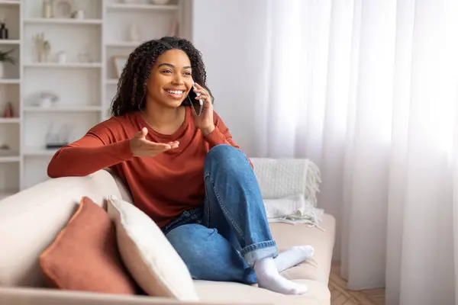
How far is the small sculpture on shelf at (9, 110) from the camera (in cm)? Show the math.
Endpoints: (8, 102), (8, 117)
Real size ≈ 11.4 cm
Size in the image = 117 − 102 = 15 px
Focal length ≈ 690 px
Depth = focal length × real size ÷ size in the image = 690 × 11.4 ÷ 15 = 524.4 cm
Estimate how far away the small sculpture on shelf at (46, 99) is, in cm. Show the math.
Endpoints: (28, 99), (59, 99)
Real size ≈ 22.1 cm
Size in the image = 59 − 28 = 31 px
Depth = focal length × real size ÷ size in the image = 690 × 22.1 ÷ 31 = 491.9 cm
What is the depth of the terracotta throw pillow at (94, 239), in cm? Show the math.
Endpoints: (86, 196), (86, 291)
Real size ≈ 19.5 cm
Size in the image = 291 − 196 = 95 px
Depth = focal length × real size ÷ size in the image = 690 × 19.5 ÷ 95 = 141.6 cm
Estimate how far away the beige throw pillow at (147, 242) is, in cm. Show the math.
Endpoints: (110, 197), (185, 300)
Real size ≈ 27.1 cm
Size in the image = √((185 − 110)² + (300 − 197)²) = 127 px
Depth = focal length × real size ÷ size in the image = 690 × 27.1 ÷ 127 = 147.2 cm
